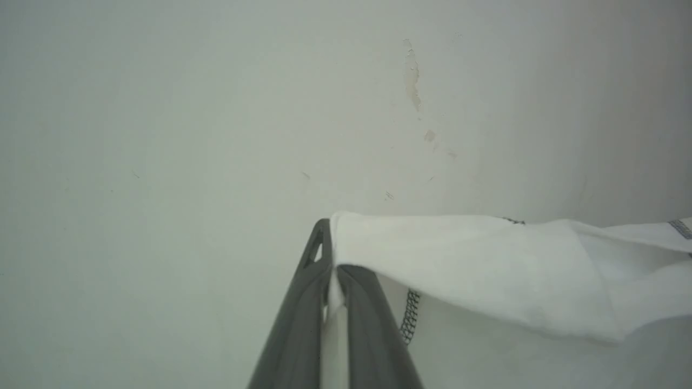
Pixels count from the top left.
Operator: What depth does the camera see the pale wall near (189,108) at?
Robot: 317 mm
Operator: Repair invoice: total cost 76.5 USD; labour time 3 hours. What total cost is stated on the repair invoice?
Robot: The stated total cost is 76.5 USD.
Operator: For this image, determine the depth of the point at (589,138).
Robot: 402 mm
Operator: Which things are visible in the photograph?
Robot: The photograph shows a dark gripper, a piece of white fabric with dark stitching, and a pale surface with a few marks.
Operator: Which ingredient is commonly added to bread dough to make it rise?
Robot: Yeast.
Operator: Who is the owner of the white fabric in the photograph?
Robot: The photograph cannot show who owns it.
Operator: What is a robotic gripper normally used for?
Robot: Grasping and holding objects.
